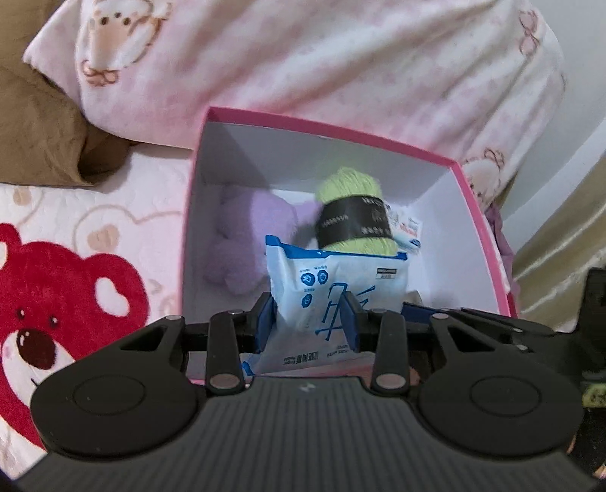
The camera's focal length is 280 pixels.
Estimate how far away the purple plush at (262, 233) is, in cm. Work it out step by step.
Actual size ≈ 9.1 cm
Edge pixels: (248, 292), (273, 194)
Size in the image = √((273 − 248)² + (292 − 194)²) = 101 px
Depth = focal length × actual size / size in the image = 280 × 9.1 / 101 = 25.2 cm
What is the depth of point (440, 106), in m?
0.271
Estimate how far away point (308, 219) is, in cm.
26.6
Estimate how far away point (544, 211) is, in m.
0.654
